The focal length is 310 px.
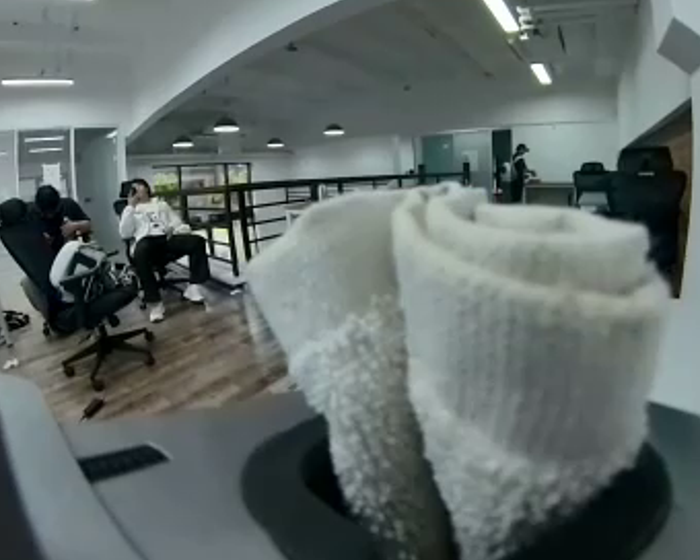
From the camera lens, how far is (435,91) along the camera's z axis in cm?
465.1

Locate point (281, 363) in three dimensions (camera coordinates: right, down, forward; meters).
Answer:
(-0.418, 0.494, 1.957)

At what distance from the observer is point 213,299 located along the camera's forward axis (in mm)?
3219

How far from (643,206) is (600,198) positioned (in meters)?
0.845

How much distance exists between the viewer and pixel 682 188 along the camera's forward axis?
993mm

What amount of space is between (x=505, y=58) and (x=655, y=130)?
3.325 meters

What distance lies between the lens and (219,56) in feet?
8.519

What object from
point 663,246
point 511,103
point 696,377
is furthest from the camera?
point 511,103

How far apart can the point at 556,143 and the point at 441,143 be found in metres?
2.017

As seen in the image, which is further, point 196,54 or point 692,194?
point 196,54

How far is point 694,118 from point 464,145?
425.8cm

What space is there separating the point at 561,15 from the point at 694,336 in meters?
3.614

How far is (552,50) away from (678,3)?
360.8 cm

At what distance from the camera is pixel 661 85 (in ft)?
3.718

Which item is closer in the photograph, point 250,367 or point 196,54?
point 250,367

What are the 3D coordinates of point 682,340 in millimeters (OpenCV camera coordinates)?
(441, 115, 272)

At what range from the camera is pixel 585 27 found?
2378 millimetres

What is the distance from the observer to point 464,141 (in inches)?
179.52

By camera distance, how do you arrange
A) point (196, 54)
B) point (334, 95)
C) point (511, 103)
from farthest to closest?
point (334, 95) > point (511, 103) > point (196, 54)

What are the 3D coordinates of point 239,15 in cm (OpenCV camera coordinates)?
(-119.2, -224.6, 229.4)

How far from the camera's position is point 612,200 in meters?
1.347

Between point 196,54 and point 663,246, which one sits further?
point 196,54

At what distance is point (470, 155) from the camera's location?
4.567 meters
